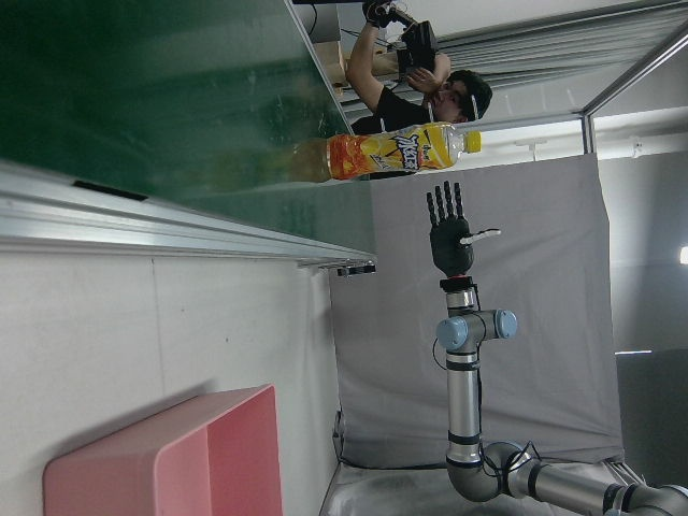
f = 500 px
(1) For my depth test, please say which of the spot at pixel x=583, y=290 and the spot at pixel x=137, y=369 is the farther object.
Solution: the spot at pixel x=583, y=290
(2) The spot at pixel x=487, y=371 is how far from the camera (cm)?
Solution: 167 centimetres
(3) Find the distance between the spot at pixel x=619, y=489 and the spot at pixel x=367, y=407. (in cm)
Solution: 85 centimetres
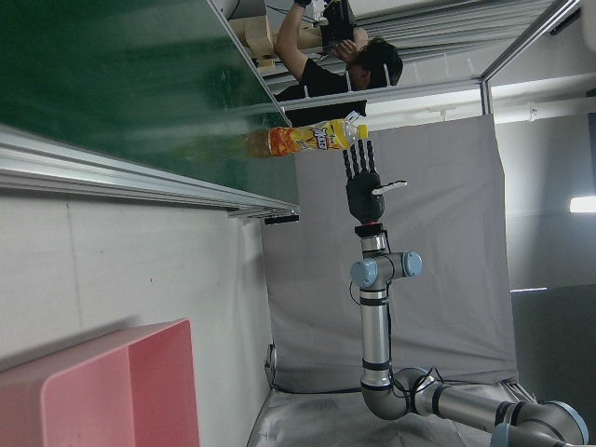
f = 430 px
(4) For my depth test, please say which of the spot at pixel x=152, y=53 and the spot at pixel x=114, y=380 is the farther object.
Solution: the spot at pixel x=114, y=380
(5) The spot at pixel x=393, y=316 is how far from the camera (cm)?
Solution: 166 centimetres
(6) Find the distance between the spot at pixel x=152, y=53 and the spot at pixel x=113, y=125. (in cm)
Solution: 11 centimetres
